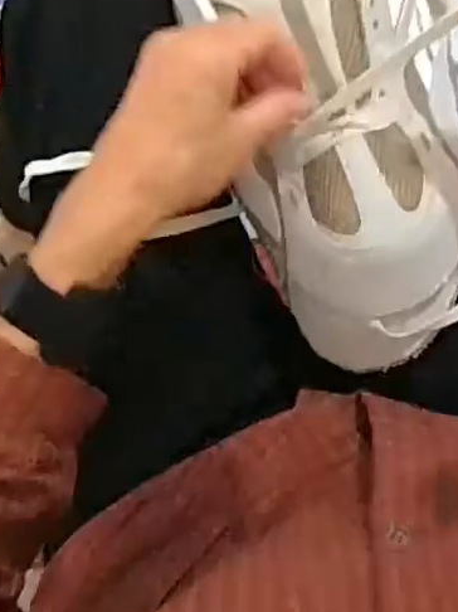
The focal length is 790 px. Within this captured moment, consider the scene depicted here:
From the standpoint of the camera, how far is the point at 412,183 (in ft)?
1.295

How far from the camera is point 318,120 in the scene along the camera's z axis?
40.0cm

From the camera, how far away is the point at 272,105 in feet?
1.198

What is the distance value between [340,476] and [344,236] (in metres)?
0.119

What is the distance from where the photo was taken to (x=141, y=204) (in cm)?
33.0

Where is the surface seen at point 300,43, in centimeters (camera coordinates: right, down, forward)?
(3.6, -13.4, 39.9)

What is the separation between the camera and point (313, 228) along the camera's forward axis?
0.404 m

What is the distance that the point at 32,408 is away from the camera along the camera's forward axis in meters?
0.334

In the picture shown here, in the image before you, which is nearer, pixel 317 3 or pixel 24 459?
pixel 24 459

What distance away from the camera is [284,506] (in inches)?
15.07

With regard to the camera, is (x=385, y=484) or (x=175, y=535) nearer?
(x=385, y=484)

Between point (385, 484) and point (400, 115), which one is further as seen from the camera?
point (400, 115)

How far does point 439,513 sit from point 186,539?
0.441ft

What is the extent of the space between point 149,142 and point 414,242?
0.145 metres

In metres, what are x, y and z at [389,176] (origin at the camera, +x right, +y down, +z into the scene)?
(0.080, -0.065, 0.389)

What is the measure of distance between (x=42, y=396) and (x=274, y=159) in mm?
180

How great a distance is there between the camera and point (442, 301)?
1.346 feet

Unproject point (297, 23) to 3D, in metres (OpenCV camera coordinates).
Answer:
(0.035, -0.144, 0.398)

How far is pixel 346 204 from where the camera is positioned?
391 mm

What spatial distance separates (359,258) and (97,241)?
13.0 centimetres

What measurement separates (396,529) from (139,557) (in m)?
0.149
